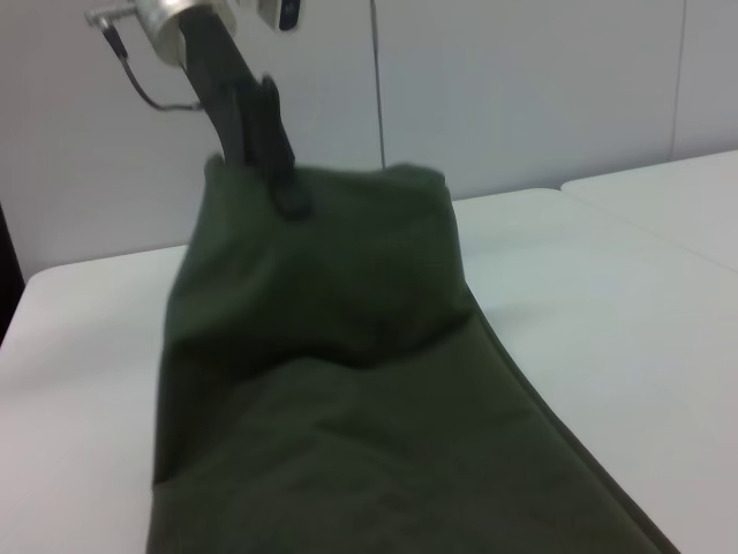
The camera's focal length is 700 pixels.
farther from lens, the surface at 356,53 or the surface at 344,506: the surface at 356,53
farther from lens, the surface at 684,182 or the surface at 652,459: the surface at 684,182
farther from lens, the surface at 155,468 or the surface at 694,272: the surface at 694,272
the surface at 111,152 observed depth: 72.9 cm
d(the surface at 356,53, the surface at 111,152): 28.1 cm
